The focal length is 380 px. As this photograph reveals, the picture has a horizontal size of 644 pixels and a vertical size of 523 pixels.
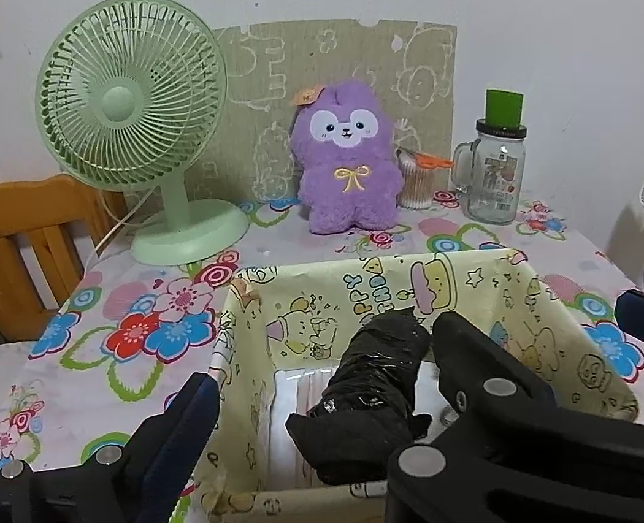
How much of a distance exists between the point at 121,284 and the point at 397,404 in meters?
0.389

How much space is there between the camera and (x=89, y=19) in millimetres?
261

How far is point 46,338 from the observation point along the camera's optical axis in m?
0.334

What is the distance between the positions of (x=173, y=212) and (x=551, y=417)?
49.6 cm

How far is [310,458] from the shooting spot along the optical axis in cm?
14.1

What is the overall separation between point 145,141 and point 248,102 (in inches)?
9.32

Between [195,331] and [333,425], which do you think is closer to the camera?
[333,425]

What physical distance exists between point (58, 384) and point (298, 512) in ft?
0.972

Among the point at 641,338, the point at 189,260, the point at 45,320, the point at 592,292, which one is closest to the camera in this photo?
the point at 641,338

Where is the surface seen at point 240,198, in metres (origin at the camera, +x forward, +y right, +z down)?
(0.608, -0.136, -0.103)

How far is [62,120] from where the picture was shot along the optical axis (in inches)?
12.20

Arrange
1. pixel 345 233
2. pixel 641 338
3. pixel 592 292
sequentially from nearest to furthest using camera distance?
pixel 641 338, pixel 592 292, pixel 345 233

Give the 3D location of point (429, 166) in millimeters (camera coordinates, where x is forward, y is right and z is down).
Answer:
(478, 141, -128)

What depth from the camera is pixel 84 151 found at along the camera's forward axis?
12.94 inches

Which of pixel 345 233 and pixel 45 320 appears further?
pixel 45 320

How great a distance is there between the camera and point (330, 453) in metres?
0.137

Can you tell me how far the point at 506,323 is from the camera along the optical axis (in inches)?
9.45

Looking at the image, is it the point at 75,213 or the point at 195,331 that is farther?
the point at 75,213

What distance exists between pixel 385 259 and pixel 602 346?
0.235m

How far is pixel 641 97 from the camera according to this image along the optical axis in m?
0.516

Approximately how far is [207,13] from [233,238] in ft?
1.124

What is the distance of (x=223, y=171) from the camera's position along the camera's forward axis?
58.4cm

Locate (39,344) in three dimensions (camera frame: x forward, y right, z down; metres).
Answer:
(0.325, -0.316, 0.087)
